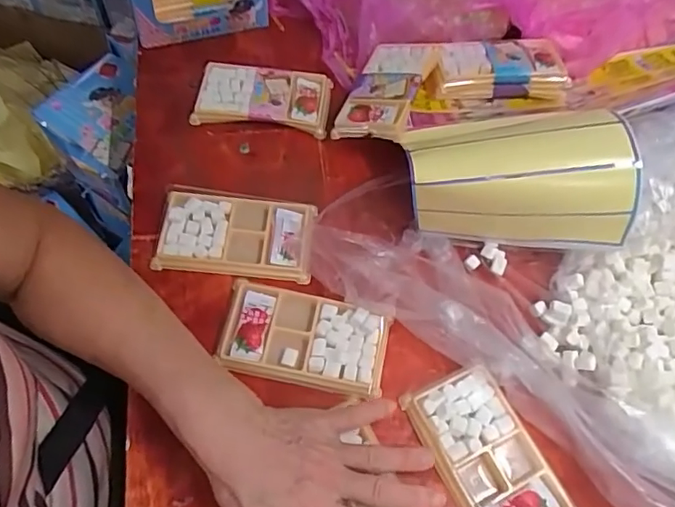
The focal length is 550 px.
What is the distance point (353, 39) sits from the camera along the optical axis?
62.6 cm

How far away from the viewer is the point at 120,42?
2.687 ft

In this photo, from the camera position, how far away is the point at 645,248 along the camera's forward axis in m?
0.49

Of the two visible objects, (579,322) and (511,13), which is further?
(511,13)

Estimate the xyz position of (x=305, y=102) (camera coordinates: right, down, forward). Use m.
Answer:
(-0.034, -0.157, 0.571)

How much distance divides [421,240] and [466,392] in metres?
0.14

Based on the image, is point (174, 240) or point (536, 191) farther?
point (174, 240)

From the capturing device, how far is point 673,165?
1.550 ft

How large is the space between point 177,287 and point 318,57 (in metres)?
0.31

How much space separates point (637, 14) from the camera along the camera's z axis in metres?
0.59

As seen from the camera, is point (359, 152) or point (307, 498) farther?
point (359, 152)

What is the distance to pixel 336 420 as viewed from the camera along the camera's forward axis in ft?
1.32

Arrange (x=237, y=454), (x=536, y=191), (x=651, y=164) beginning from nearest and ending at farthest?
1. (x=237, y=454)
2. (x=536, y=191)
3. (x=651, y=164)

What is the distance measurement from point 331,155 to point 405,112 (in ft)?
0.28

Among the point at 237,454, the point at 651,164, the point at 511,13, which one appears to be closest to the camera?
the point at 237,454

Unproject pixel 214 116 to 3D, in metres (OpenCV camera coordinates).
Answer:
(-0.127, -0.141, 0.563)

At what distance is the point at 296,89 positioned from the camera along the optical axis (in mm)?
577

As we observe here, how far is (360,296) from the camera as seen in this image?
457mm

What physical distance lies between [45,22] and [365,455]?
3.947ft

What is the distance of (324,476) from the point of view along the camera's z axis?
0.37 metres

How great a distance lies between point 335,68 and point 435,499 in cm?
44.7

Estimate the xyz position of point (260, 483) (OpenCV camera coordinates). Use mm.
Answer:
(-49, 148, 352)

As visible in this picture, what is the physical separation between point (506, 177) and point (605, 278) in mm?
146
